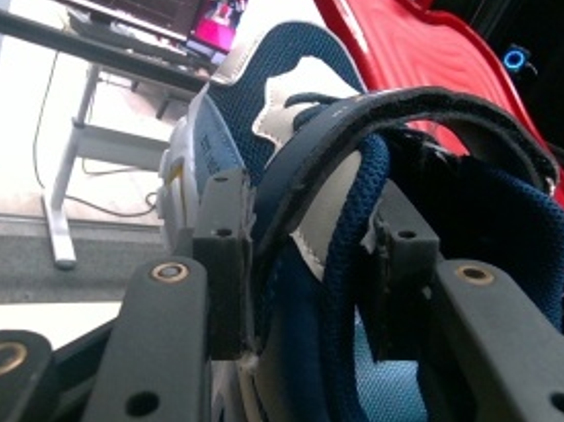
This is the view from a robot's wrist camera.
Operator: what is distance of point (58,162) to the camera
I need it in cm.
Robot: I'd say 170.5 cm.
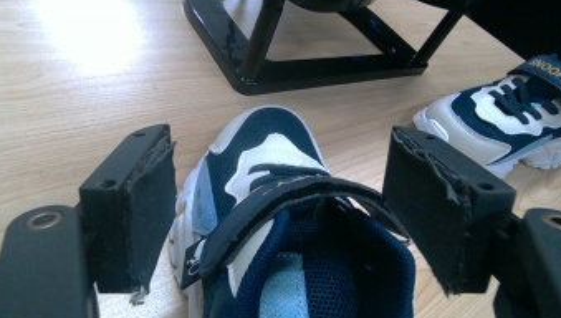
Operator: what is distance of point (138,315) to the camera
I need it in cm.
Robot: I'd say 17.0 cm.
